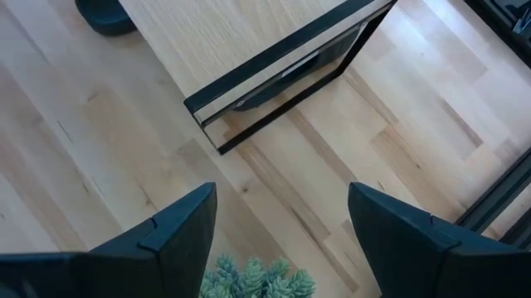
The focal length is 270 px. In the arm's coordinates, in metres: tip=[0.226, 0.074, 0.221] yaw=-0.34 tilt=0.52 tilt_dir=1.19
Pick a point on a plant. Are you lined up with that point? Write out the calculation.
Plant: at (259, 282)
Going straight down, the gripper lands at: (269, 191)
Offset right in the image: about -0.013 m
Offset up in the image: about -0.077 m
Image right, in the arm's axes = (cos(yaw), sin(yaw)) = (cos(-0.34), sin(-0.34)) = (0.943, -0.333)
Image up, in the arm's axes = (-sin(yaw), cos(yaw)) = (0.333, 0.943)
Move = offset right * image right + offset up * image up = -0.013 * (0.943, -0.333) + (-0.077) * (0.333, 0.943) = (-0.038, -0.068) m
Target = tip + move = (0.226, 0.074) + (-0.038, -0.068) = (0.188, 0.006) m
Length of the move = sqrt((-0.038)^2 + (-0.068)^2) = 0.078 m
Lined up (within 0.02 m)? 0.078 >= 0.02, so no
